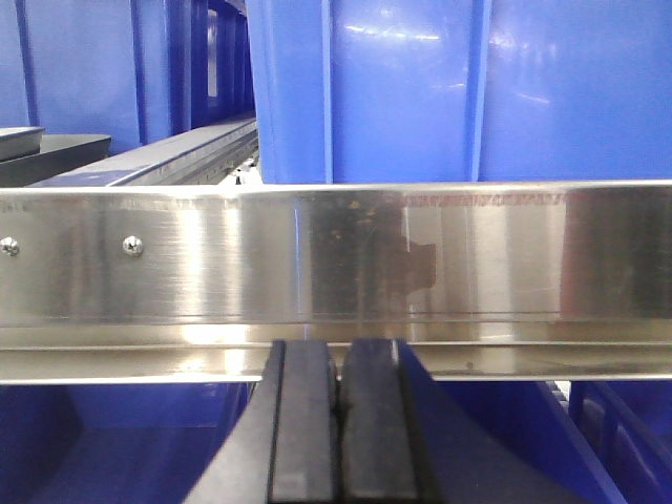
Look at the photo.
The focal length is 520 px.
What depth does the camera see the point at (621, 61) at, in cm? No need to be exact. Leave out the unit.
24

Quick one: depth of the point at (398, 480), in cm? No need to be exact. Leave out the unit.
7

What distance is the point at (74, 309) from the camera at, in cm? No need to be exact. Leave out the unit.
24

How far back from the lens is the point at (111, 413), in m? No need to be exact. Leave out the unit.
0.91

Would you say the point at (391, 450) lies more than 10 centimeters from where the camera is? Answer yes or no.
no

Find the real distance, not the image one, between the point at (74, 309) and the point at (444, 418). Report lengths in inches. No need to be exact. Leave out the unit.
8

